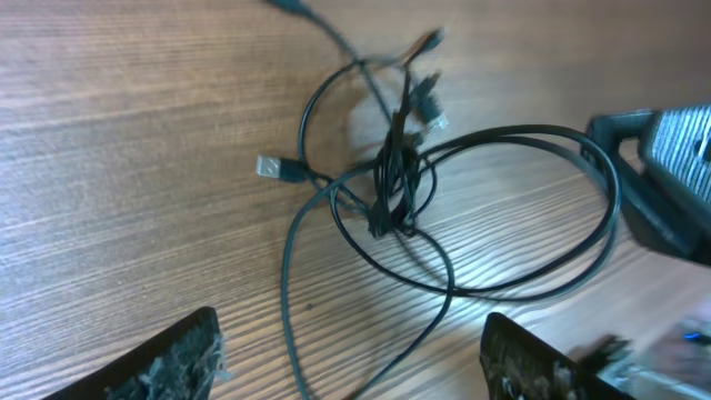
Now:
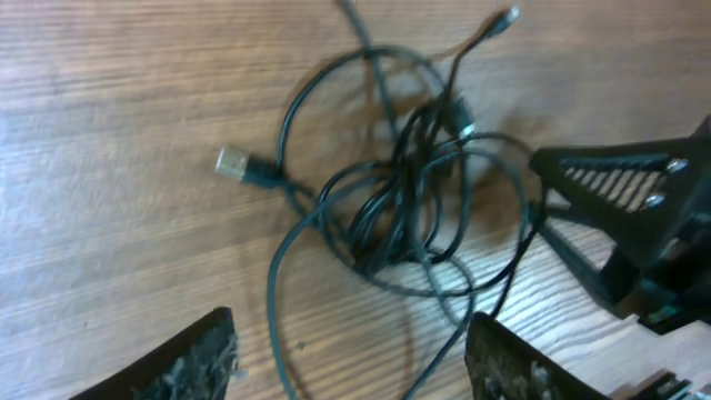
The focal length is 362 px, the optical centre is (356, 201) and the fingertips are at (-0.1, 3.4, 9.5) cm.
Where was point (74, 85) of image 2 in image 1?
[138, 101]
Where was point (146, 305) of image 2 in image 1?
[189, 272]
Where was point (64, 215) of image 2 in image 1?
[129, 201]
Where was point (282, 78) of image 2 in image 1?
[291, 91]
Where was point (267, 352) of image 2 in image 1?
[278, 315]
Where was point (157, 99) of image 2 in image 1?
[197, 111]
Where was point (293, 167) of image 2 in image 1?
[312, 163]
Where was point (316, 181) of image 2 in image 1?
[329, 171]
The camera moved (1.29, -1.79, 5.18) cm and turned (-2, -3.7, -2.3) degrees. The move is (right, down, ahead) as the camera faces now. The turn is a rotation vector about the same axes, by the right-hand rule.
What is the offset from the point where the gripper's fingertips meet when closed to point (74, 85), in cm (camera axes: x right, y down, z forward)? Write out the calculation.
In image 1: (138, 101)
Lens distortion: small
With the camera's turn undone = (138, 101) rotated by (2, 3.7, 2.3) degrees = (171, 83)
Disparity in x = 171 - 74 = 97 px
Pixels from centre = 171 - 356 = -185 px
Depth = (focal length · move right - pixels from centre · move ahead) / disparity = (362 · 1.29 - (-185) · 5.18) / 97 = (466.98 - (-958.3)) / 97 = 1425.28 / 97 = 14.7 cm
Right of the camera ≈ -11.6 cm
Down from the camera ≈ -4.8 cm
Offset = (right, down, depth) - fingertips = (-11.6, -4.8, 14.7) - (-0.1, 3.4, 9.5) = (-11.5, -8.2, 5.2) cm
Would the fingertips close on that exact spot? no
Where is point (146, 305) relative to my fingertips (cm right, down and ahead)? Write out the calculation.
In image 1: (189, 272)
Lens distortion: small
With the camera's turn undone = (189, 272) rotated by (2, 3.7, 2.3) degrees = (215, 251)
Disparity in x = 215 - 146 = 69 px
Pixels from centre = 215 - 356 = -141 px
Depth = (focal length · move right - pixels from centre · move ahead) / disparity = (362 · 1.29 - (-141) · 5.18) / 69 = (466.98 - (-730.38)) / 69 = 1197.36 / 69 = 17.4 cm
Right of the camera = (x - centre x) · depth / focal length = (146 - 356) · 17.4 / 362 = -10.1 cm
Down from the camera = (y - centre y) · depth / focal length = (305 - 201) · 17.4 / 362 = 5.0 cm
Offset = (right, down, depth) - fingertips = (-10.1, 5.0, 17.4) - (-0.1, 3.4, 9.5) = (-10.0, 1.6, 7.9) cm
Would the fingertips close on that exact spot? no
